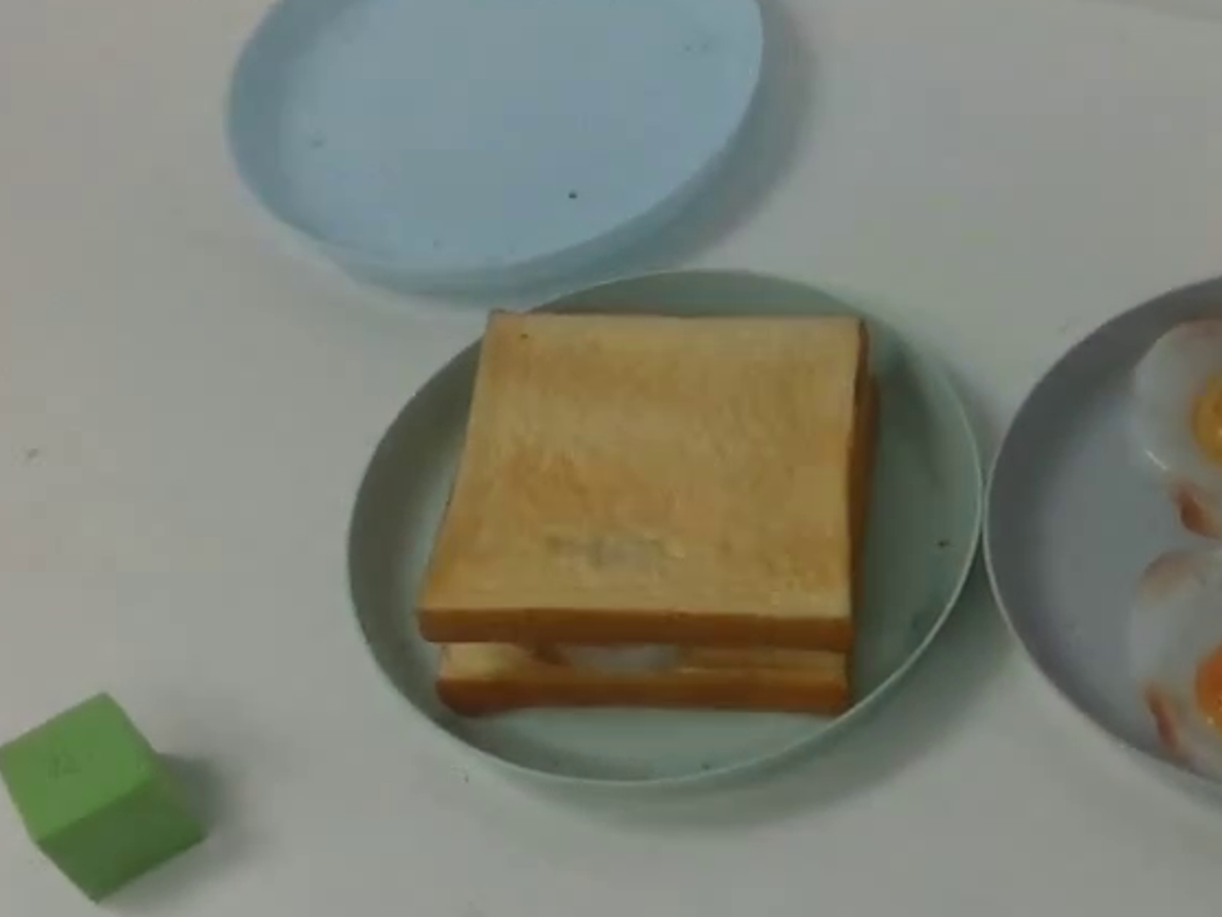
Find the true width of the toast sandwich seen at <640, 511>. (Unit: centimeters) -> Maybe 11.5 cm.
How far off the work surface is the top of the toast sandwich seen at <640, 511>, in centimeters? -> Its top is 5.0 cm up.
